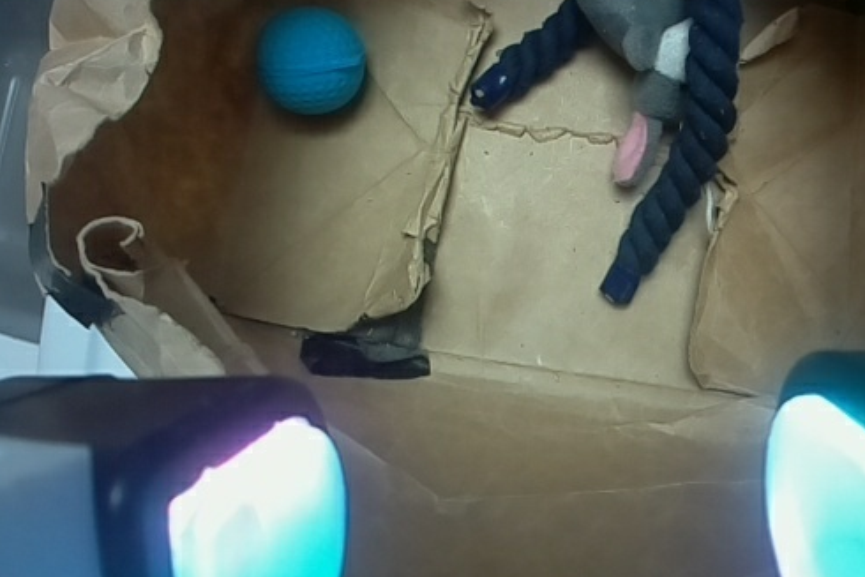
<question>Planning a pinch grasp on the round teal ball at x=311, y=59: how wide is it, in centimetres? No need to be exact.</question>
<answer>4cm.</answer>
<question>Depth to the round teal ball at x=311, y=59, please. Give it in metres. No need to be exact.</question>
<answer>0.21m.</answer>
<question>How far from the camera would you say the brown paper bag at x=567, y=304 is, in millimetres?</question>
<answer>226mm.</answer>
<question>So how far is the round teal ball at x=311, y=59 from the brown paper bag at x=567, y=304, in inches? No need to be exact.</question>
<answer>5in.</answer>
